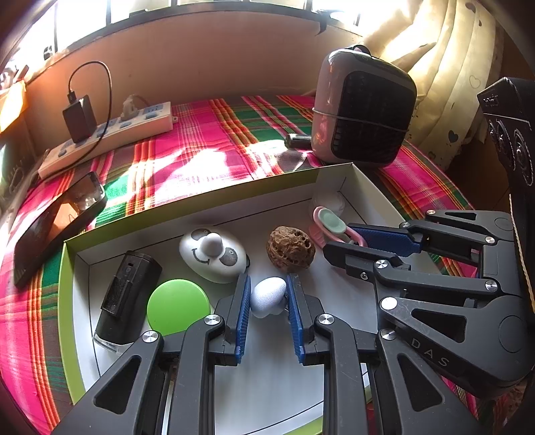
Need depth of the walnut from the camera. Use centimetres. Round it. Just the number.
12
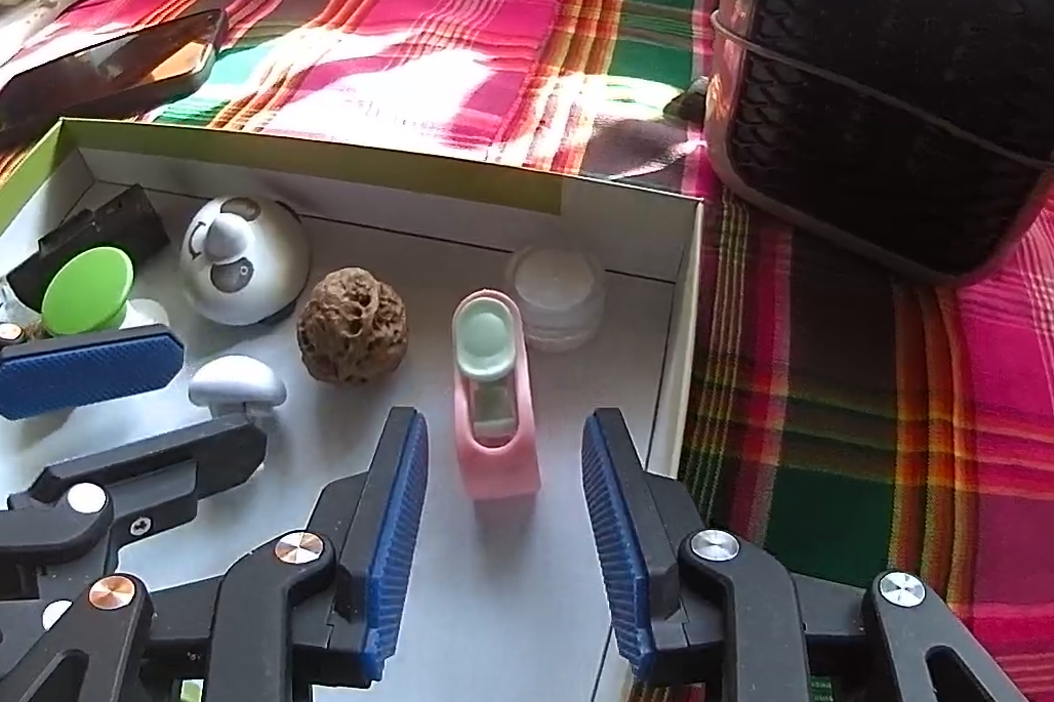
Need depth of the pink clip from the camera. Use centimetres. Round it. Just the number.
14
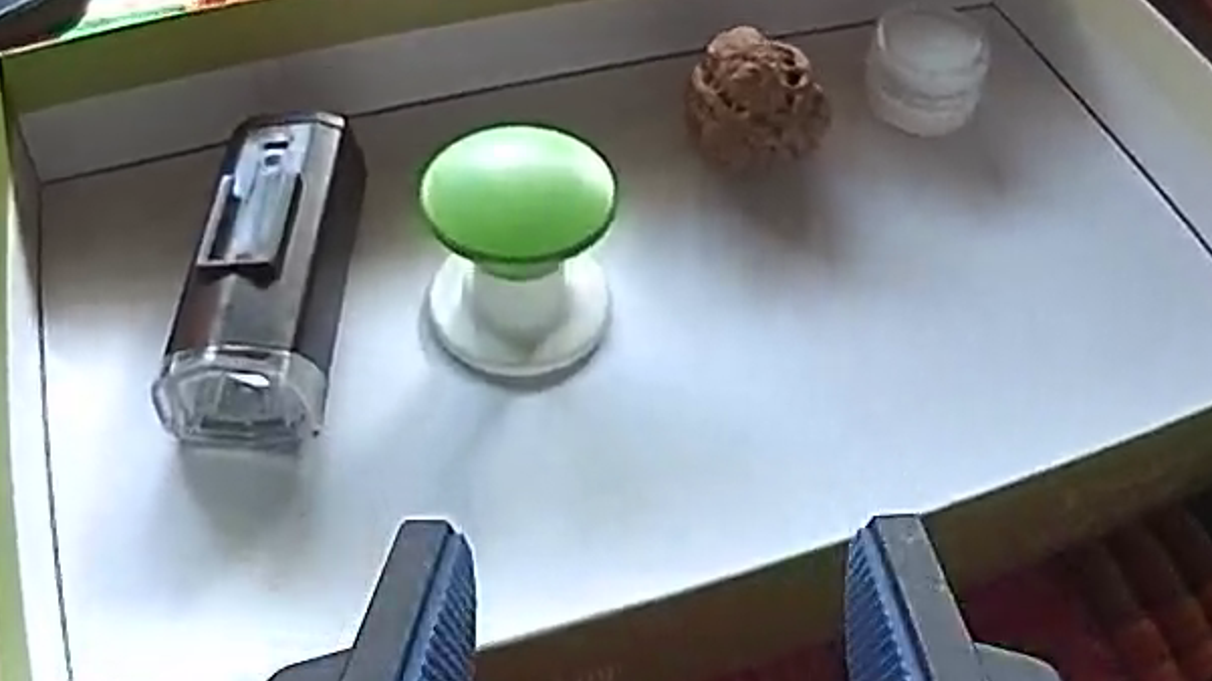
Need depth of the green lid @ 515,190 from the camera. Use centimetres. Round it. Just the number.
21
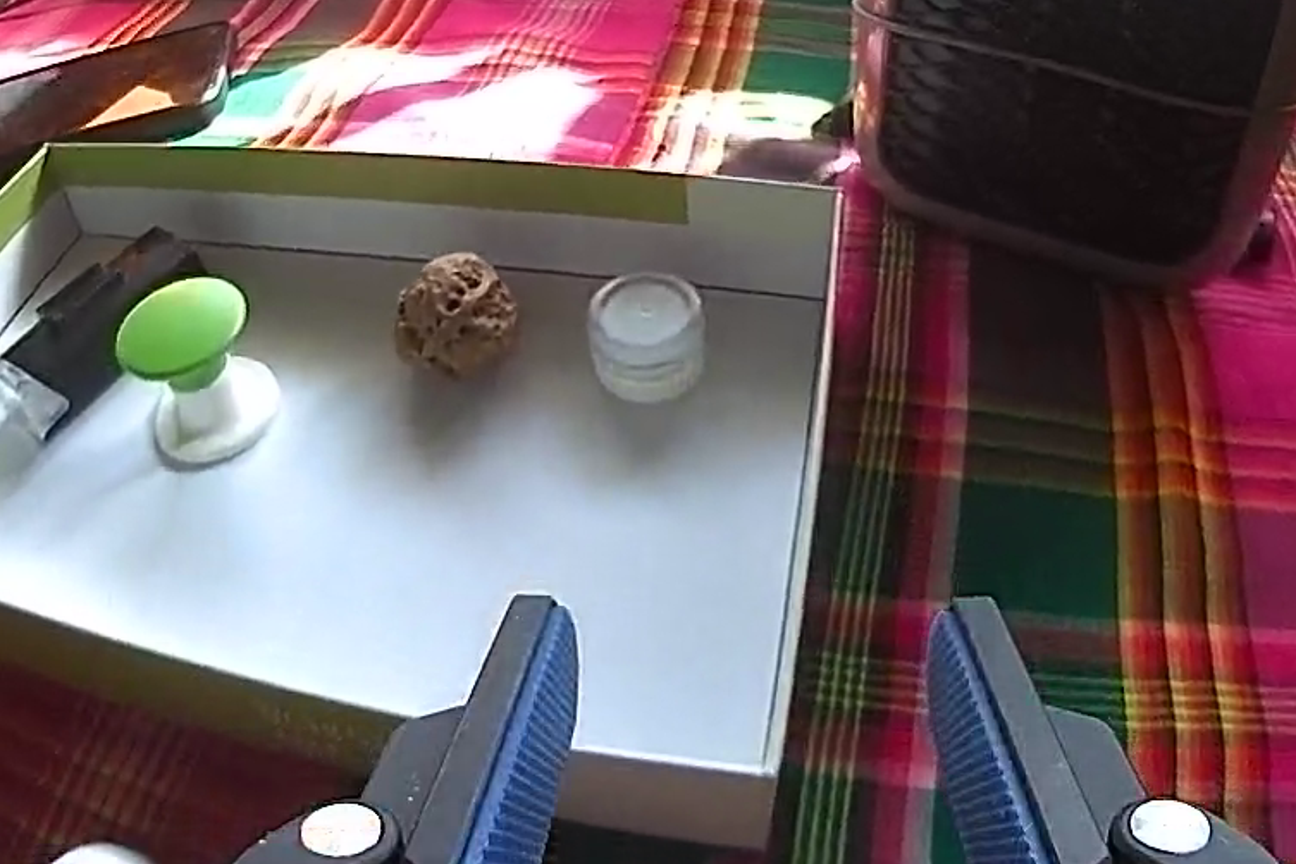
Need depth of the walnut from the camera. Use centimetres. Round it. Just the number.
23
